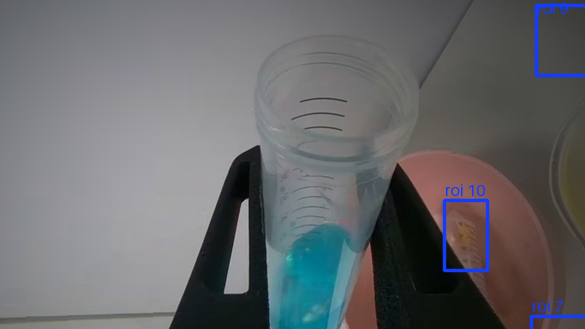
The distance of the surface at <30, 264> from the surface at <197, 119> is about 6 in.
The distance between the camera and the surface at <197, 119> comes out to 12 in.
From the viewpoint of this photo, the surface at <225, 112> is 12 in away.
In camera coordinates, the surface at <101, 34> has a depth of 9 in.
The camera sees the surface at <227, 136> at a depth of 12 in.
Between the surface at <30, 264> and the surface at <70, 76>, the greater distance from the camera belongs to the surface at <30, 264>.
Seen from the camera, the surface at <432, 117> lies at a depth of 14 in.
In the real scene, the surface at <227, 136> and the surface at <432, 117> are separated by 7 in, point to point.
